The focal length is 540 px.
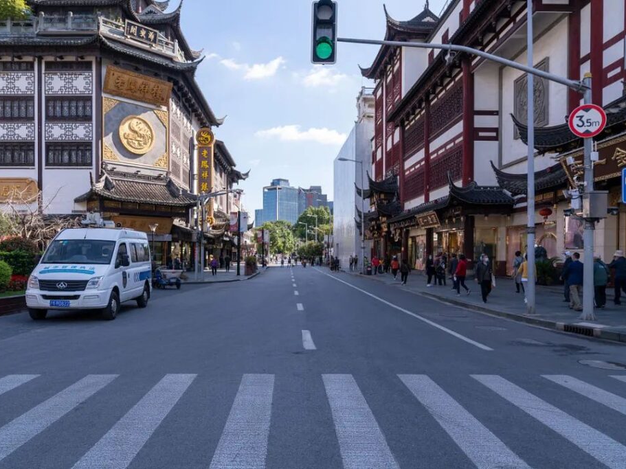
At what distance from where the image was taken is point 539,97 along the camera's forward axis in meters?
25.6

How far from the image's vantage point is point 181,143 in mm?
47362

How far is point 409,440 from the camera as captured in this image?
4734mm

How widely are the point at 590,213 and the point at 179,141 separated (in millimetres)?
38832

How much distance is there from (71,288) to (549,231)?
2120 cm

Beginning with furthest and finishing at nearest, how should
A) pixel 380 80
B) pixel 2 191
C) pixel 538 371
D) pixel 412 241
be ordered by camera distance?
pixel 380 80
pixel 412 241
pixel 2 191
pixel 538 371

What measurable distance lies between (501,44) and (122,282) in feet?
72.3

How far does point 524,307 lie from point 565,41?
13.1 metres

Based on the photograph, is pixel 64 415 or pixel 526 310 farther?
pixel 526 310

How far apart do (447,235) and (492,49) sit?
12533mm

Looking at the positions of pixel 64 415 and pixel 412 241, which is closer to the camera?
pixel 64 415

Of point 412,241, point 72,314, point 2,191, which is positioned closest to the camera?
point 72,314

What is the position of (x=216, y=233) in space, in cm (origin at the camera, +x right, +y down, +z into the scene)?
(-1011, -15, 5674)

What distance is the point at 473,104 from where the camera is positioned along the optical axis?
31.4 metres

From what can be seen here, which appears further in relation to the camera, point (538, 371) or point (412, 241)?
point (412, 241)

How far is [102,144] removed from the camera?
38.5 metres

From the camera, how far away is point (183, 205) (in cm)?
4130

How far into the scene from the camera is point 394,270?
35.2 metres

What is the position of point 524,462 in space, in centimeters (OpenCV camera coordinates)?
(165, 178, 427)

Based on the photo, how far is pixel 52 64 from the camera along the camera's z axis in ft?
126

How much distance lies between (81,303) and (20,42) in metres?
32.4

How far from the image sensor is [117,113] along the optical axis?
3933 cm

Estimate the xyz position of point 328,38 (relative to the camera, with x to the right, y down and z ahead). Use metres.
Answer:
(0.27, -3.52, 9.75)
